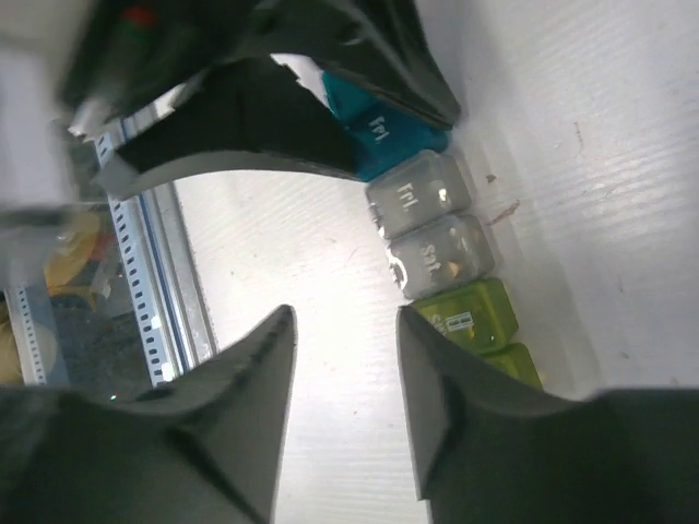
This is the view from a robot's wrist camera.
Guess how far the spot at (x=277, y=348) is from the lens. 11.1 centimeters.
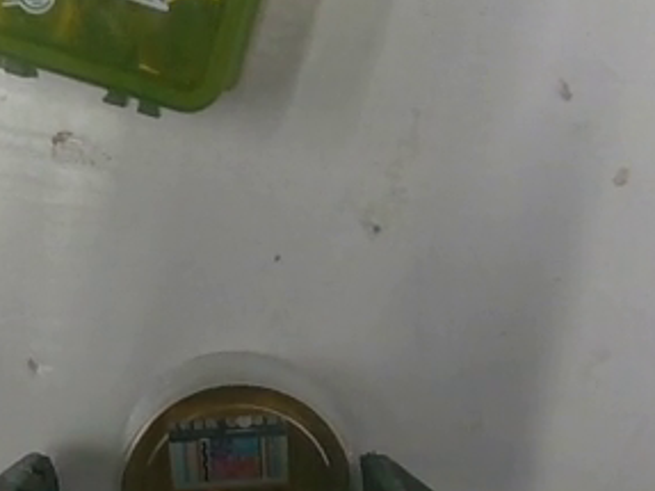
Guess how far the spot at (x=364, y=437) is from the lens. 15.0 centimeters.
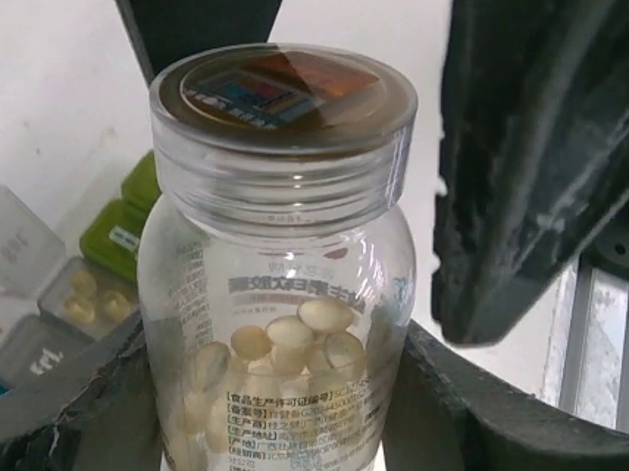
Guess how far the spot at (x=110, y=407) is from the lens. 8.9 centimeters.
